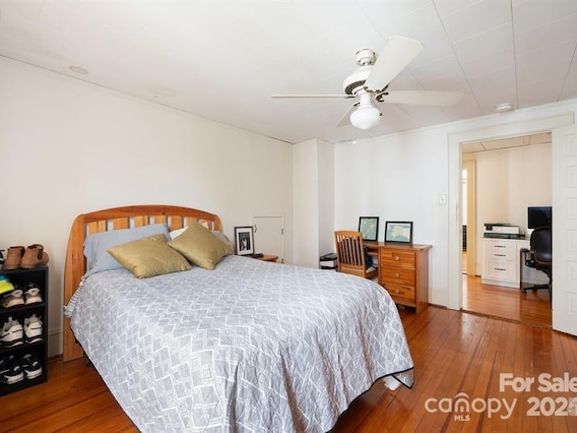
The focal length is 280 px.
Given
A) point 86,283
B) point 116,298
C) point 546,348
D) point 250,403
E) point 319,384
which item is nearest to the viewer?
point 250,403

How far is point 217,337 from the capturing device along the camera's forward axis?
3.61 ft

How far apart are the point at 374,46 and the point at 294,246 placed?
316 centimetres

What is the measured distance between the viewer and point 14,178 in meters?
2.05

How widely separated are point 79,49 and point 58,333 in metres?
2.23

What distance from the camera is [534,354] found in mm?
2457

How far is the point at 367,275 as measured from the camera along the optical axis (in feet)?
11.8

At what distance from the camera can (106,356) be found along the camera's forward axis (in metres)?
1.54

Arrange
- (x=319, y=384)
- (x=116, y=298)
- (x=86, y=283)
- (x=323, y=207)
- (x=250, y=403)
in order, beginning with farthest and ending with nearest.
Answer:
(x=323, y=207) > (x=86, y=283) > (x=116, y=298) > (x=319, y=384) > (x=250, y=403)

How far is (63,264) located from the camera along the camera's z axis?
7.48 ft

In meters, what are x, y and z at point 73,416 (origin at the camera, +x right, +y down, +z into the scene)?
(-1.29, 1.20, 1.63)

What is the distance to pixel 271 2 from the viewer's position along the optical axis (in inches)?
60.0

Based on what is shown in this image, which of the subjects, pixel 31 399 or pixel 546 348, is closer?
pixel 31 399

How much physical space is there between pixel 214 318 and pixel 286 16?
1720mm

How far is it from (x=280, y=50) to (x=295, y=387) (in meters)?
2.06

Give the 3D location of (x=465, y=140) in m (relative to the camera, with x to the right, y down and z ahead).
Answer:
(2.19, -0.94, 3.53)

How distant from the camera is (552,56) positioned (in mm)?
2114

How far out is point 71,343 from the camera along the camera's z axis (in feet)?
7.32

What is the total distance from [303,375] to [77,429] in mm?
1382

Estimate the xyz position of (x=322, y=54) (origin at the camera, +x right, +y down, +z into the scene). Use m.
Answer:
(0.24, -1.17, 2.01)

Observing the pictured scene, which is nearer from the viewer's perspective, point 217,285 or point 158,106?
point 217,285

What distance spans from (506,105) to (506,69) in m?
0.90

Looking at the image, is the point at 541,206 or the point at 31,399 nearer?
the point at 31,399
